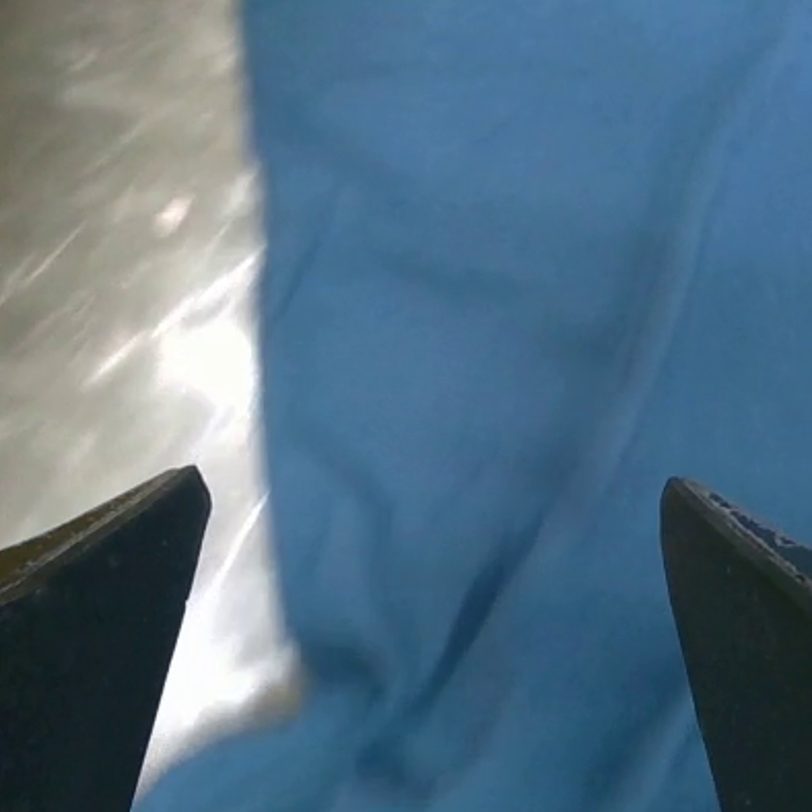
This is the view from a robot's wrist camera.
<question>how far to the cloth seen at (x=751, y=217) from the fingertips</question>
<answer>236 millimeters</answer>
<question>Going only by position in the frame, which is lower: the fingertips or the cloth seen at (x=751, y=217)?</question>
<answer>the fingertips</answer>
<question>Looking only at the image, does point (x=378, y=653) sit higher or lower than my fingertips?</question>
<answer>lower</answer>
